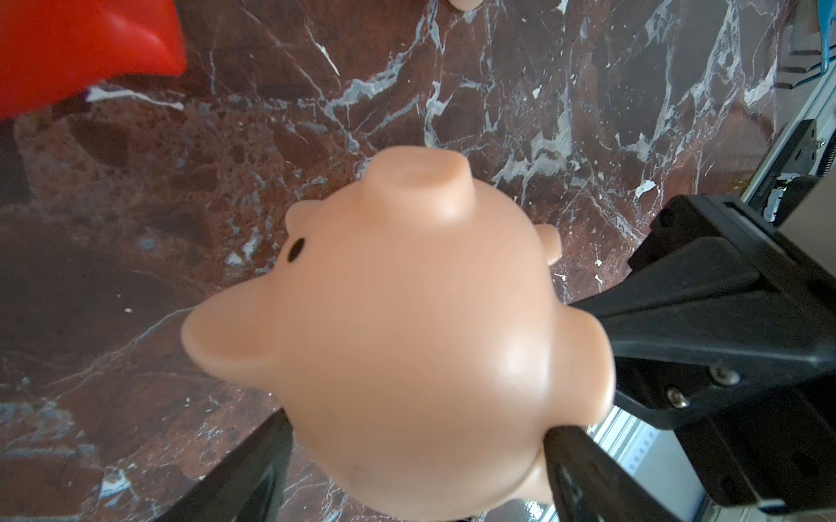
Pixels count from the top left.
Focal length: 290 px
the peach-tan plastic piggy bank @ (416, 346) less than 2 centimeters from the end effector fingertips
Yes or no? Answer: No
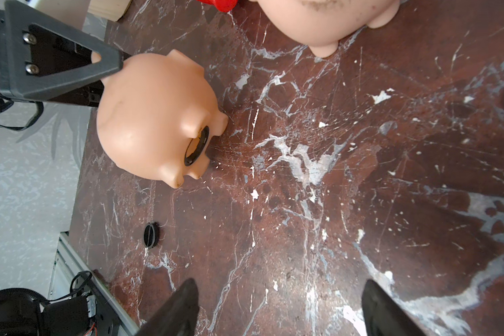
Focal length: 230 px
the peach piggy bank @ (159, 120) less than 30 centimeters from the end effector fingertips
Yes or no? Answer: Yes
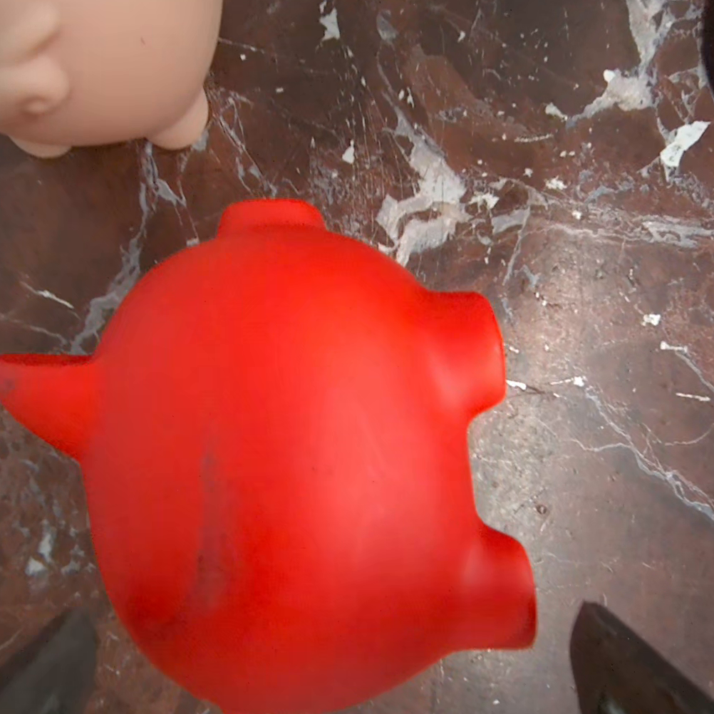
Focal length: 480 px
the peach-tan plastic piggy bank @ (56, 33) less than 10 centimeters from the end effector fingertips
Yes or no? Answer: No
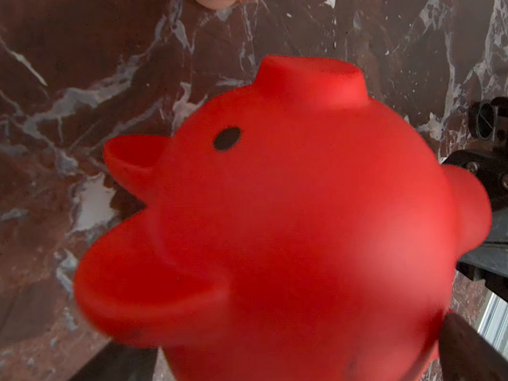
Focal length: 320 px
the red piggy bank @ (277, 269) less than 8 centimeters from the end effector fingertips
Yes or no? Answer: Yes
